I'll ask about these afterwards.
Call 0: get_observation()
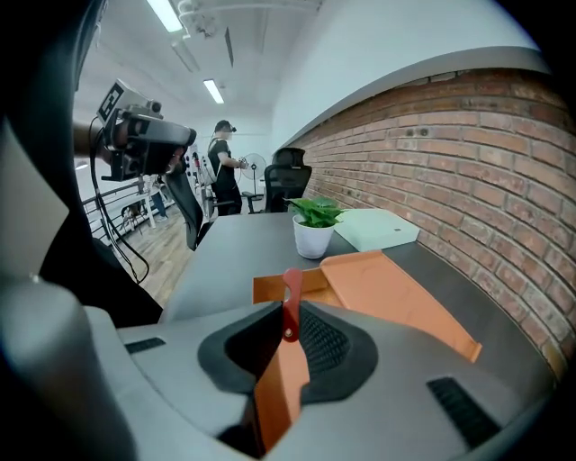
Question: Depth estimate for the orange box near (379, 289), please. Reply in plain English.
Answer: From the lens, the orange box near (379, 289) is about 176 mm away.

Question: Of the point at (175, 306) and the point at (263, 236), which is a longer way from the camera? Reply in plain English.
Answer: Comparing the point at (175, 306) with the point at (263, 236), the object at greater depth is the point at (263, 236).

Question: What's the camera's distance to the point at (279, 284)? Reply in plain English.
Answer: The point at (279, 284) is at a depth of 230 mm.

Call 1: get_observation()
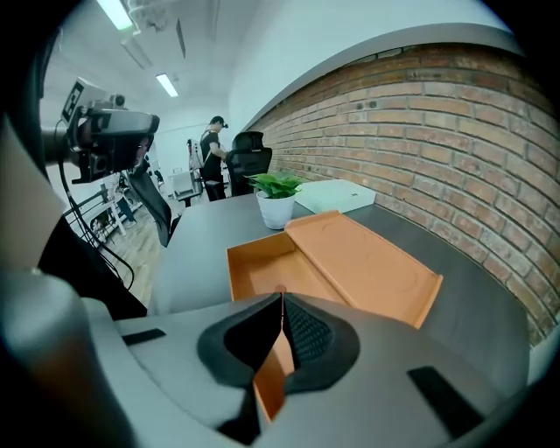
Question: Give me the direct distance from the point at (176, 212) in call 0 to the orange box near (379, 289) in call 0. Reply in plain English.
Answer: Going straight from the point at (176, 212) in call 0 to the orange box near (379, 289) in call 0 covers 4238 mm.

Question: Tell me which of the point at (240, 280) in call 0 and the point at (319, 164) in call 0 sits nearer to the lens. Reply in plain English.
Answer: In the comparison between the point at (240, 280) in call 0 and the point at (319, 164) in call 0, the closer to the camera is the point at (240, 280) in call 0.

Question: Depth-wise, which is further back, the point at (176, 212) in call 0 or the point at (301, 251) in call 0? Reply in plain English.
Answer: Seen from the camera, of the point at (176, 212) in call 0 and the point at (301, 251) in call 0 the further one is the point at (176, 212) in call 0.

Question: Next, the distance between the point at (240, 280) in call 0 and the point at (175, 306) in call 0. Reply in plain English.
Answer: The point at (240, 280) in call 0 and the point at (175, 306) in call 0 sit about 147 mm from each other.

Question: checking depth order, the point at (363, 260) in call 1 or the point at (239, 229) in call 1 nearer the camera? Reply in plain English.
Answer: The point at (363, 260) in call 1 and the point at (239, 229) in call 1 differ in depth, and the closer of them is the point at (363, 260) in call 1.

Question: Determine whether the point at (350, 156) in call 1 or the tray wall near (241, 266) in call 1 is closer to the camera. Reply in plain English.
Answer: The point at (350, 156) in call 1 and the tray wall near (241, 266) in call 1 differ in depth, and the closer of them is the tray wall near (241, 266) in call 1.

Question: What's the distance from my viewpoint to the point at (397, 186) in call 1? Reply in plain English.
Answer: The distance between the camera and the point at (397, 186) in call 1 comes out to 423 mm.

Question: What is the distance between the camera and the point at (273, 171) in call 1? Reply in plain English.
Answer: The range from the camera to the point at (273, 171) in call 1 is 1620 mm.

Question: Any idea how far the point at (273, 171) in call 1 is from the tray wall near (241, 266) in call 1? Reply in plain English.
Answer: In the real scene, the point at (273, 171) in call 1 and the tray wall near (241, 266) in call 1 are separated by 1560 mm, point to point.

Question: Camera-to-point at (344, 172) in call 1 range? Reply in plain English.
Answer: The point at (344, 172) in call 1 is at a depth of 668 mm.

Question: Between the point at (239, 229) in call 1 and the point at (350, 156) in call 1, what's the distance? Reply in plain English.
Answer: In the real scene, the point at (239, 229) in call 1 and the point at (350, 156) in call 1 are separated by 655 mm, point to point.

